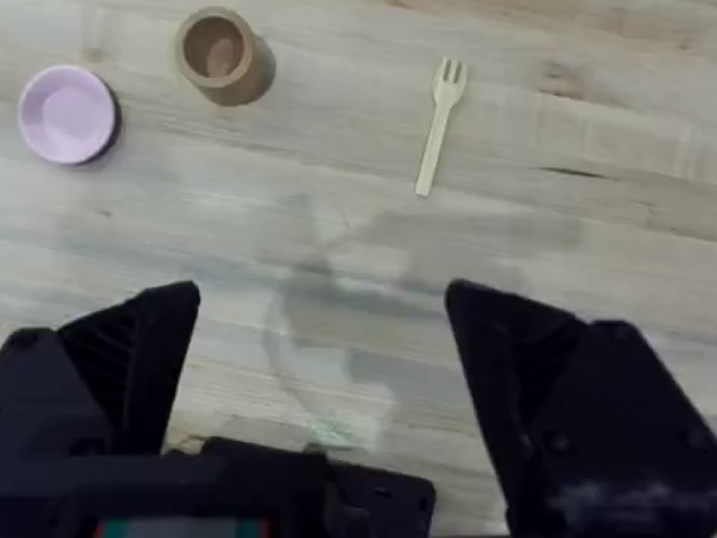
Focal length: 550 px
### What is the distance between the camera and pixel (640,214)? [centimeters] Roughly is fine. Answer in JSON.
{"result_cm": 46}

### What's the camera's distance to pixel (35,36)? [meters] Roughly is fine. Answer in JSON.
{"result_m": 0.43}

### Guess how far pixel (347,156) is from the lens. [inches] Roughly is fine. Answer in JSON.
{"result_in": 18}

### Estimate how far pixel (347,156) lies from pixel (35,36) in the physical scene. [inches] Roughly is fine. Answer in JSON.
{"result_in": 11}

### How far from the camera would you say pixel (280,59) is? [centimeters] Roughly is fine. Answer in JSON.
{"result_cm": 44}

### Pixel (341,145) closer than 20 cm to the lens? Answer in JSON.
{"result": false}

